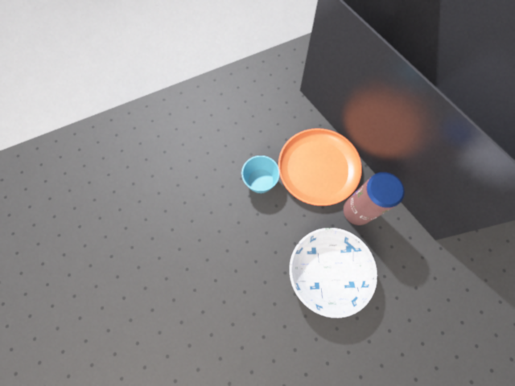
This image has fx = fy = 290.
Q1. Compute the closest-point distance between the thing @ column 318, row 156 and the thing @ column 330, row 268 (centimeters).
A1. 5.1

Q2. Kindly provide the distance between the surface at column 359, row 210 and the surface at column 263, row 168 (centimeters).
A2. 19.0

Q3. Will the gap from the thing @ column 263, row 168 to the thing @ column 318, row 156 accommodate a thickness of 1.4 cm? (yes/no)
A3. no

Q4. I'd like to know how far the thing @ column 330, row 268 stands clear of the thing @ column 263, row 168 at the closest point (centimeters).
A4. 10.1

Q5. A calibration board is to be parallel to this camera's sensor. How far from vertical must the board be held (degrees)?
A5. 73

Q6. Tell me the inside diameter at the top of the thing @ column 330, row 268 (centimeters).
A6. 13.1

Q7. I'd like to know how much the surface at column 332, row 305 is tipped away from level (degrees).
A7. 44

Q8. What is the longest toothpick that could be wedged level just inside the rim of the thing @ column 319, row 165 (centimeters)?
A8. 14.9

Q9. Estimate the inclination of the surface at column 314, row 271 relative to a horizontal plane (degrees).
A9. 0

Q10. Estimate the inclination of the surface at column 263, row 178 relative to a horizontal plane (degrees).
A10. 0

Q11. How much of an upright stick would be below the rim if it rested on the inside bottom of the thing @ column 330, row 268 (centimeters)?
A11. 4.1

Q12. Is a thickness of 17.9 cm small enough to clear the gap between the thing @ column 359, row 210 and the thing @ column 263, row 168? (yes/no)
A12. no

